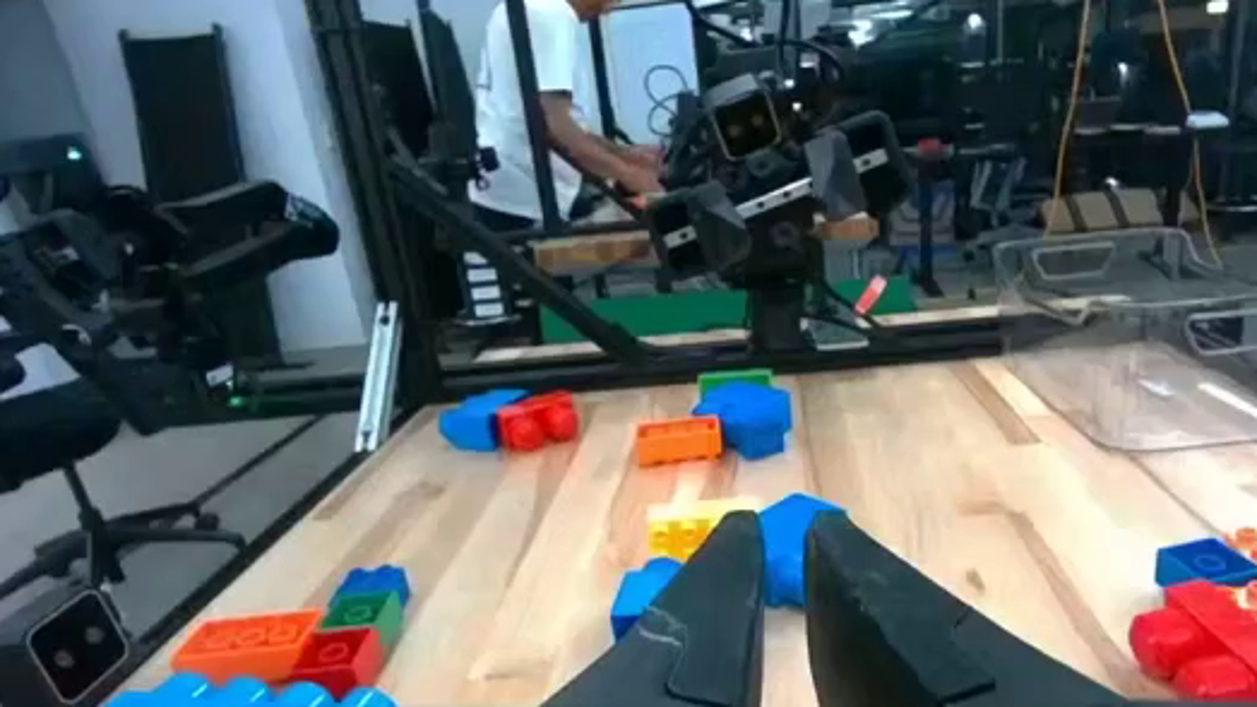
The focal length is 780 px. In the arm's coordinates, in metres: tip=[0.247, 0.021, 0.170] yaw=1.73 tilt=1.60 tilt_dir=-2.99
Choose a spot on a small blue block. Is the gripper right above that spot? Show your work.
Small blue block: pixel (1202, 559)
Where the gripper would land: below the image
Offset right in the image ≈ 0.204 m
Offset up in the image ≈ 0.233 m
Image right, in the arm's axes = (cos(yaw), sin(yaw)) = (cos(1.73), sin(1.73)) = (-0.159, 0.987)
Image up, in the arm's axes = (-sin(yaw), cos(yaw)) = (-0.987, -0.159)
Move = offset right × image right + offset up × image up = 0.204 × (-0.159, 0.987) + 0.233 × (-0.987, -0.159) = (-0.262, 0.164) m
Goal = tip + move = (0.247, 0.021) + (-0.262, 0.164) = (-0.015, 0.185) m
Length of the move = √((-0.262)² + 0.164²) = 0.309 m
Lined up (within 0.02 m)? 0.309 ≥ 0.02, so no
